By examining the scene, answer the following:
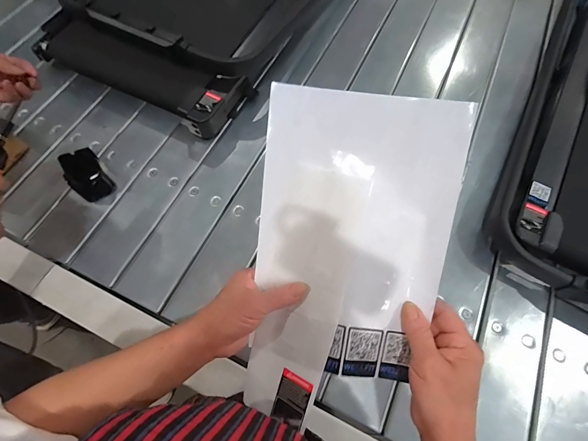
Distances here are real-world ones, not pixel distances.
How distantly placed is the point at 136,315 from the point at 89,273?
0.12 m

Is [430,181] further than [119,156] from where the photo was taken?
No

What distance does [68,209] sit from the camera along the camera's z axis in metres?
0.63

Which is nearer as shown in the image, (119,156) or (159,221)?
(159,221)

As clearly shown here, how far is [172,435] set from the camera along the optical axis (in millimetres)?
203

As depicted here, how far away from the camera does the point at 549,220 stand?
21.44 inches

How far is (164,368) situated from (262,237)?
5.90 inches

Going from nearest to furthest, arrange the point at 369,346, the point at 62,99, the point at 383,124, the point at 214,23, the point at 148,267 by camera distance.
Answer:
1. the point at 383,124
2. the point at 369,346
3. the point at 148,267
4. the point at 62,99
5. the point at 214,23

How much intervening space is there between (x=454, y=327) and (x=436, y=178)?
129mm

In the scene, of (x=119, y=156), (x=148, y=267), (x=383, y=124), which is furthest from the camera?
(x=119, y=156)

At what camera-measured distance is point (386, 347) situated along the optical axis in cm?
30.6

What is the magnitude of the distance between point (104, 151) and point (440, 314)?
720mm

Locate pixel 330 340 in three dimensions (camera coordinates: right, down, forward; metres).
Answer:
(0.034, 0.114, 0.303)

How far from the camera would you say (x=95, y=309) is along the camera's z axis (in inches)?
21.58

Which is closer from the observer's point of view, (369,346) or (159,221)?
(369,346)

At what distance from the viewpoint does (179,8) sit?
2.633 feet

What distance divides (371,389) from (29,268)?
630 millimetres

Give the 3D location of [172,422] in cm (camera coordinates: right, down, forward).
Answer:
(-8.2, 13.7, 21.5)

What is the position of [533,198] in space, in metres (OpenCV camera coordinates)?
(0.430, -0.040, 0.571)

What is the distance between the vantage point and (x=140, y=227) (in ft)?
2.01

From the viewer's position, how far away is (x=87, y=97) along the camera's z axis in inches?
29.64

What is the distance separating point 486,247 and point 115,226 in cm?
71.7

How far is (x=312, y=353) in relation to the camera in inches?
12.12
